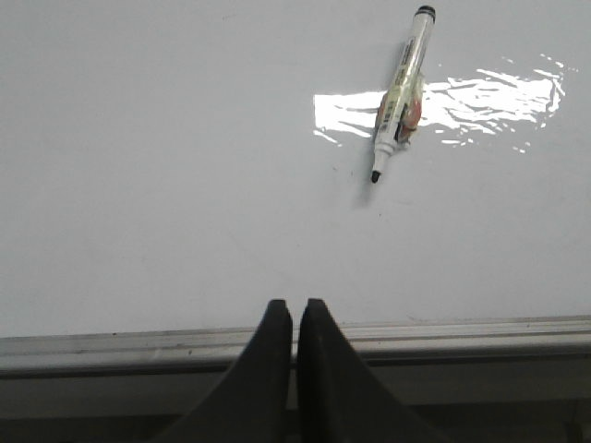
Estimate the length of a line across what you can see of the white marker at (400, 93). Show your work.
Physical size ≈ 2.4 cm
Edges: (388, 90), (420, 100)
Size in pixels = sqrt((420 - 388)^2 + (100 - 90)^2) = 34 px
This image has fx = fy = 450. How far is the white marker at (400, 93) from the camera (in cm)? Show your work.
Depth = focal length * physical size / size in pixels = 450 * 2.4 / 34 = 31.8 cm
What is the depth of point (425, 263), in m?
0.30
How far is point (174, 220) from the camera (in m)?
0.31
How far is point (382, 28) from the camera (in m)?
0.35
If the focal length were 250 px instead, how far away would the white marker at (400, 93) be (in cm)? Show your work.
Depth = focal length * physical size / size in pixels = 250 * 2.4 / 34 = 17.6 cm
